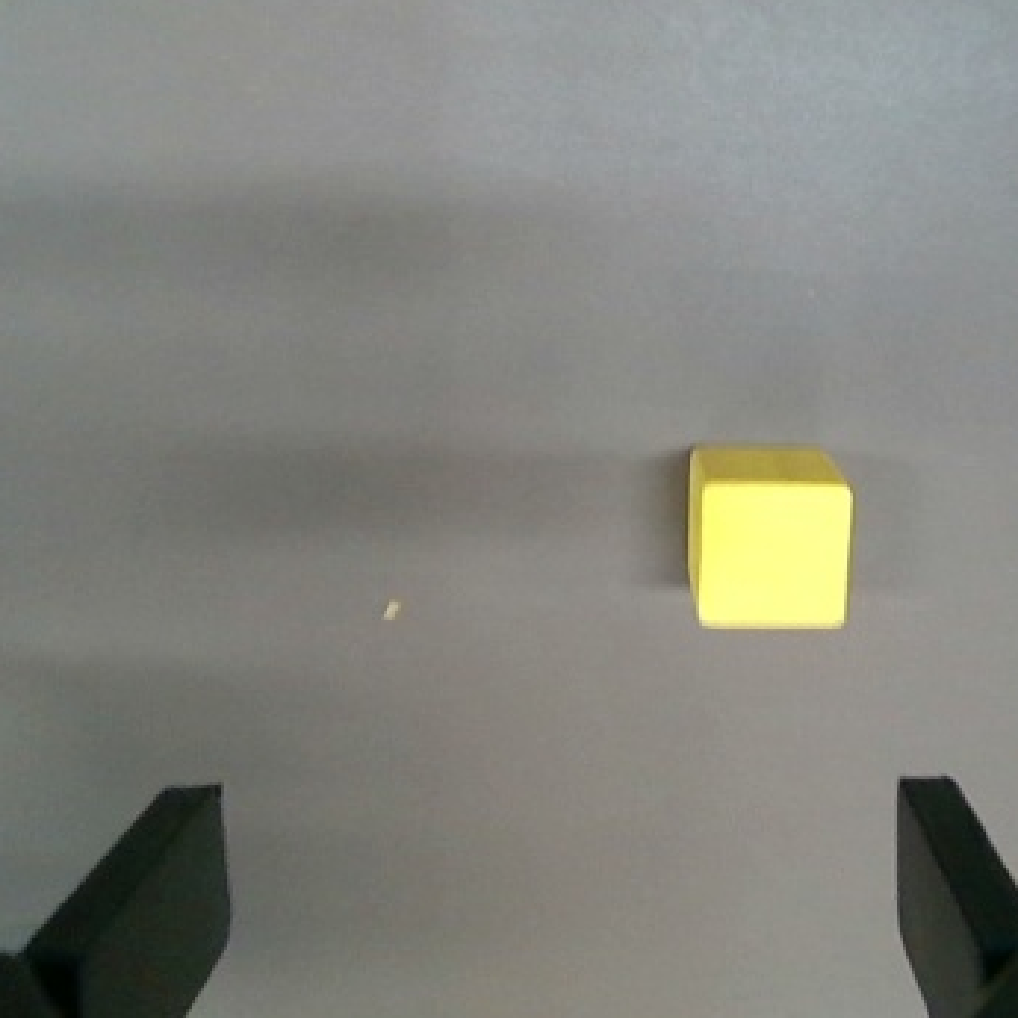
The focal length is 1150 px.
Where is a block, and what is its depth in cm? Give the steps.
Pixel: (771, 538)
Edge pixels: (770, 447), (770, 629)
Apparent size = 629 - 447 = 182 px
Actual size ≈ 6.4 cm
Distance = focal length * actual size / apparent size = 1150 * 6.4 / 182 = 40.4 cm
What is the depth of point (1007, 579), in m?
0.432
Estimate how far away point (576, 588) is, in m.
0.428
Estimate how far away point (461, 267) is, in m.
0.401
